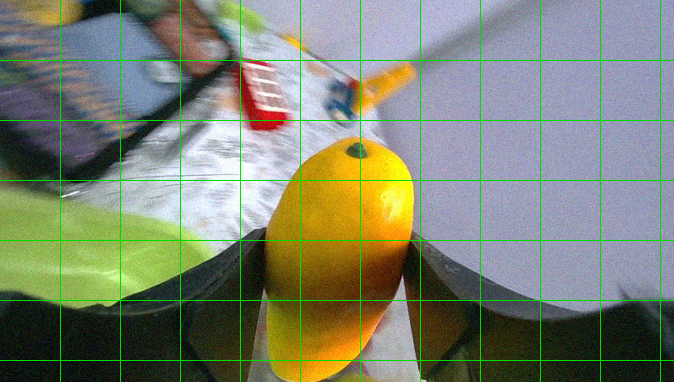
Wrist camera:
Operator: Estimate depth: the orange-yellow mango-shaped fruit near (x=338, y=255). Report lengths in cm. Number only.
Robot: 11.3
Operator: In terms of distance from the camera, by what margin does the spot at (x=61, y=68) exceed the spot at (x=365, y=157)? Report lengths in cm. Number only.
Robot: 15.5
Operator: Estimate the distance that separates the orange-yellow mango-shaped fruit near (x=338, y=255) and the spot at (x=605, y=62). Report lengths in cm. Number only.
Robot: 77.2
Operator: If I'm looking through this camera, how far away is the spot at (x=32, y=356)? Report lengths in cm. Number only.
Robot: 3.9
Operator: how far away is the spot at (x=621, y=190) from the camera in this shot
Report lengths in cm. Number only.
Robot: 61.5
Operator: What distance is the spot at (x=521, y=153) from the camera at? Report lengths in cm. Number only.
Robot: 71.3
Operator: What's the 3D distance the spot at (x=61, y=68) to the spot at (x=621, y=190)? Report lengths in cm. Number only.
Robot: 81.9
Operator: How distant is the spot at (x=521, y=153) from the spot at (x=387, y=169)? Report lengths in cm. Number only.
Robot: 70.3
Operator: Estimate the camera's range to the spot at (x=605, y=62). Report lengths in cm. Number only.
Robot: 63.5
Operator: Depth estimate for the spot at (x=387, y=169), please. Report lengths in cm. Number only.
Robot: 11.8
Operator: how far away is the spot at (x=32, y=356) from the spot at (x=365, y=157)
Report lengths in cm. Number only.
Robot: 9.6
